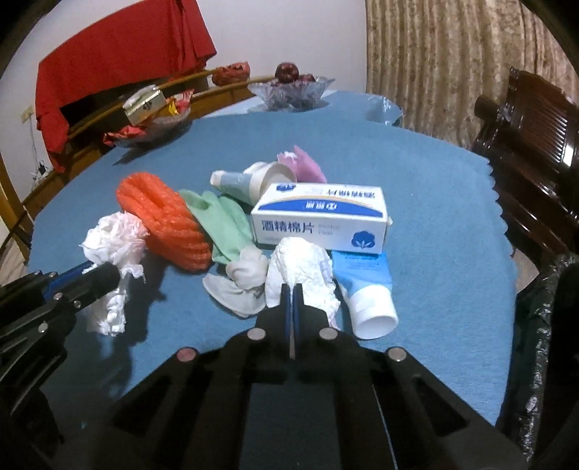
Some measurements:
Prompt: Tell me the distance from the viewpoint to the spot at pixel x=379, y=166.
A. 7 inches
B. 11 inches
Response: B

Prompt: Tell me the distance from the viewpoint to the spot at pixel x=409, y=207.
A. 8 inches
B. 2 inches
C. 4 inches
D. 1 inch
Response: A

Prompt: Tell me the distance from the viewpoint to the spot at pixel x=242, y=136.
A. 23 inches
B. 16 inches
Response: B

Prompt: Tell me the distance from the viewpoint to the spot at pixel x=346, y=310.
A. 6 inches
B. 2 inches
C. 4 inches
D. 3 inches
Response: A

Prompt: Tell me the distance from the viewpoint to the spot at pixel x=461, y=183.
A. 10 inches
B. 5 inches
Response: A

Prompt: Tell me the distance from the viewpoint to the spot at pixel x=367, y=302.
A. 5 inches
B. 10 inches
C. 41 inches
D. 20 inches
Response: A

